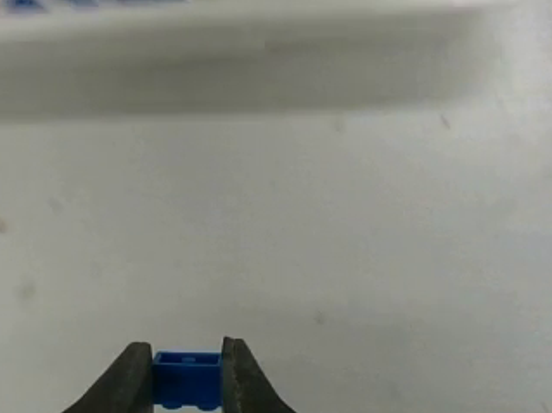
Input: camera to point [154, 294] distance pls
In millimetres, please. Reply in plain English.
Output: Looks like 238 mm.
Input: Does point [516, 6] sit beyond the 400 mm mark from the camera?
Output: No.
Input: How far back from the lens is point [87, 396] (millimetres)? Reply in plain English.
Output: Approximately 104 mm.
